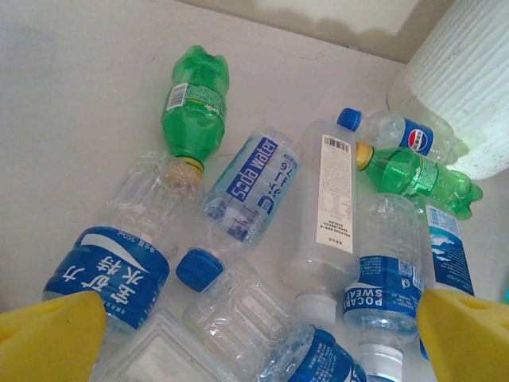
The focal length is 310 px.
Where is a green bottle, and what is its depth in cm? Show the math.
Position in the image: (195, 107)
Edges: (166, 100), (225, 114)
Size in pixels = sqrt((225 - 166)^2 + (114 - 100)^2) = 61 px
Real size: about 5.5 cm
Depth = focal length * real size / size in pixels = 310 * 5.5 / 61 = 28.0 cm
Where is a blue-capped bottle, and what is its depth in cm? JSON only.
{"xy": [239, 207], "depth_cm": 24.1}
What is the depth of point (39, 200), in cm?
24.6
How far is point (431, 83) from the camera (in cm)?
42.0
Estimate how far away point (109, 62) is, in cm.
35.1
